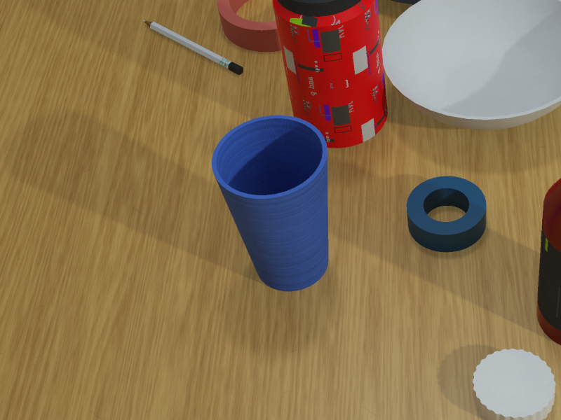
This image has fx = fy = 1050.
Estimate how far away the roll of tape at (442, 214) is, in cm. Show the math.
Real size ≈ 5.5 cm
Edges: (407, 214), (486, 214)
Apparent size = 486 − 407 = 79 px
Depth = focal length × real size ÷ apparent size = 1050 × 5.5 ÷ 79 = 73.1 cm
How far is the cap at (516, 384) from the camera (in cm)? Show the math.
Real size ≈ 4.9 cm
Edges: (472, 384), (555, 384)
Apparent size = 555 − 472 = 83 px
Depth = focal length × real size ÷ apparent size = 1050 × 4.9 ÷ 83 = 62.0 cm
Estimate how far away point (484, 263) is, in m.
0.725
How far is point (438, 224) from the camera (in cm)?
73.0
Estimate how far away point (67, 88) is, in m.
0.917
